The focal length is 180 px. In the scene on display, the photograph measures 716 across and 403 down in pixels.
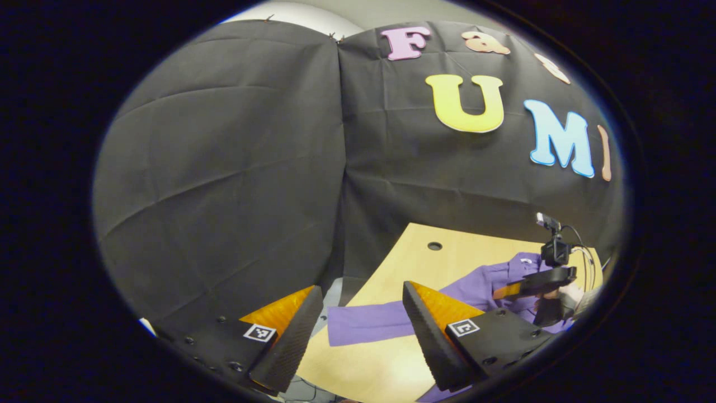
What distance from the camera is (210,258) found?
1.507ft

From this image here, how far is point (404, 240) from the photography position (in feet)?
2.31

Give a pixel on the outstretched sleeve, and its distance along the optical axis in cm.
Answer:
[363,324], 34.3 cm

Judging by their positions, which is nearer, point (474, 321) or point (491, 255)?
point (474, 321)

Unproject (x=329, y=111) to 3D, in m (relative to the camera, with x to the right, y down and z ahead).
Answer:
(-0.166, -0.627, 0.895)

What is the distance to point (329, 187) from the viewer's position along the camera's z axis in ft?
3.24

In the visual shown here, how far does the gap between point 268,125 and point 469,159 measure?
34.37 inches

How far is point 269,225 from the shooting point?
0.69m

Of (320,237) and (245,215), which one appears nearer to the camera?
(245,215)

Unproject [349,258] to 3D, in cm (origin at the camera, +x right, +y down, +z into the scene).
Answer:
(-5.6, 42.1, 122.2)

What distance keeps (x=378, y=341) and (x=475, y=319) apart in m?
0.36

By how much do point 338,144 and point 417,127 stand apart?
0.47 metres

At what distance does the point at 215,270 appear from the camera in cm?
47.1

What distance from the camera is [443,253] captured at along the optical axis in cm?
59.7

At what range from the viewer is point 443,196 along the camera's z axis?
75.2 centimetres

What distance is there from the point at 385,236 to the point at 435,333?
0.97 m

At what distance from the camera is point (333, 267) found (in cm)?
108.4

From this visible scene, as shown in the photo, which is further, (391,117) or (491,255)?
(391,117)
